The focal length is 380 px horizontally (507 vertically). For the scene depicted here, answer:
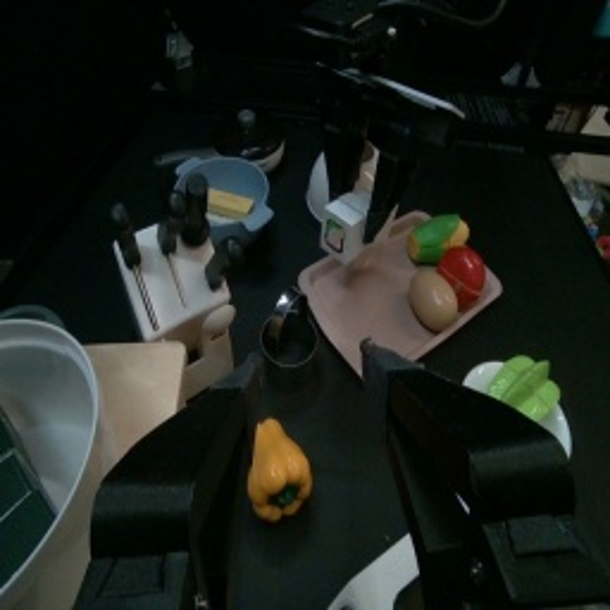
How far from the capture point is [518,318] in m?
0.460

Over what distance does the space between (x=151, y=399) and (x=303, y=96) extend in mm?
631

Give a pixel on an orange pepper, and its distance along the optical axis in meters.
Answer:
(277, 470), 0.291 meters

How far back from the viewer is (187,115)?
28.32 inches

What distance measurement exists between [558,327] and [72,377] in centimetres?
50.6

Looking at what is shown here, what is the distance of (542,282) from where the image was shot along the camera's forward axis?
0.497m

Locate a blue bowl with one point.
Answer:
(227,187)

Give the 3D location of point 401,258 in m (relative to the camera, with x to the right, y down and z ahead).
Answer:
(0.129, -0.050, 0.507)

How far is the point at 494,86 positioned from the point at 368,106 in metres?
0.604

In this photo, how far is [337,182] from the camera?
0.351 metres

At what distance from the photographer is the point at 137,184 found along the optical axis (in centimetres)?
59.5

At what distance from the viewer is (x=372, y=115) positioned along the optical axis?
29.8cm

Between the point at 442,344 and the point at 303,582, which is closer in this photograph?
the point at 303,582

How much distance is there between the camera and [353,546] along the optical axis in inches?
12.20

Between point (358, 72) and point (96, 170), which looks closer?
point (358, 72)

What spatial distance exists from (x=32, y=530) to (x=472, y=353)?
411mm

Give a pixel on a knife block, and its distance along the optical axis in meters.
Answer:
[163, 263], 0.318 meters

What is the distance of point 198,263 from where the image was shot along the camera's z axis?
321 mm

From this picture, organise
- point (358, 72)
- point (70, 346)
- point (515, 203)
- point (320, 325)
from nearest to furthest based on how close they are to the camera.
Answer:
1. point (70, 346)
2. point (358, 72)
3. point (320, 325)
4. point (515, 203)

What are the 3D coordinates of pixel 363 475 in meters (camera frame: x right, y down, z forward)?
(0.052, 0.116, 0.343)
